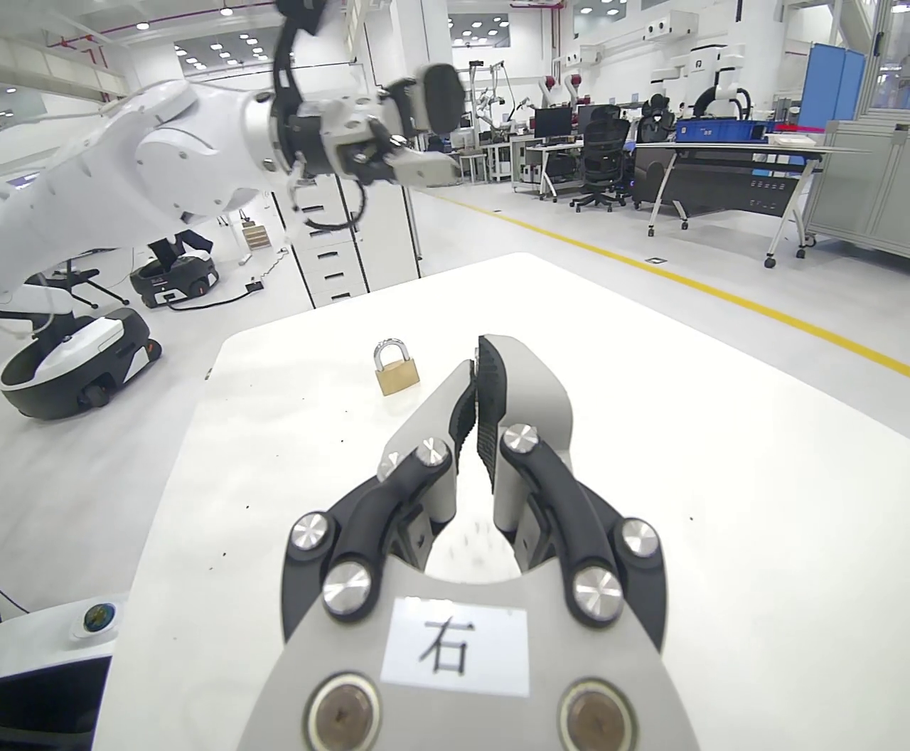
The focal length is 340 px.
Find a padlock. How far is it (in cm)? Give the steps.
Position in the image: (393, 376)
Opposite edges: (375, 371), (410, 358)
Size in the image = sqrt((410 - 375)^2 + (371 - 358)^2) = 37 px
Actual size ≈ 4.1 cm
Distance = focal length * actual size / size in the image = 340 * 4.1 / 37 = 37.7 cm
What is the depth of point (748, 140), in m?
2.109
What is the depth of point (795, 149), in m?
1.768
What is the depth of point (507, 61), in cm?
551.5
